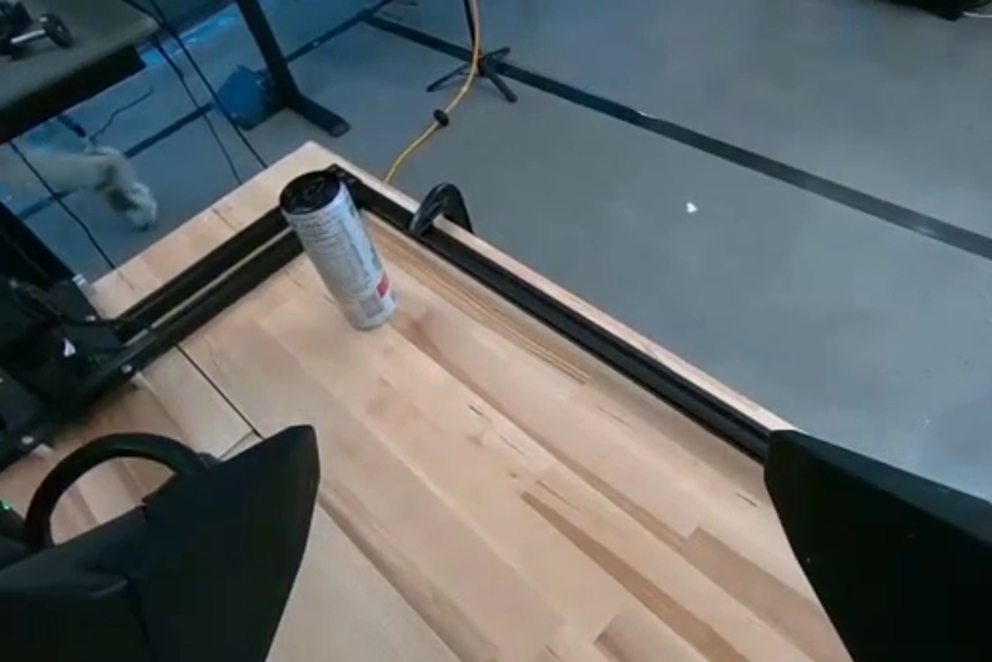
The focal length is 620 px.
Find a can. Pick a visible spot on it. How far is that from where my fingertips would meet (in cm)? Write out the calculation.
Where the fingertips would meet: pixel (559, 451), depth ≈ 10.9 cm
Can: pixel (315, 200), depth ≈ 52.4 cm
Ahead = object depth − fingertip depth = 52.4 − 10.9 = 41.5 cm
Right of the fingertips ≈ -16.5 cm
Down from the fingertips ≈ -14.2 cm
Total distance = √(ahead² + right² + down²) = √(41.5² + (-16.5)² + (-14.2)²) = 46.9 cm
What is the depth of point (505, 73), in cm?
257.6
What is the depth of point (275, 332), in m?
0.653
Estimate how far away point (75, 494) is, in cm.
57.0
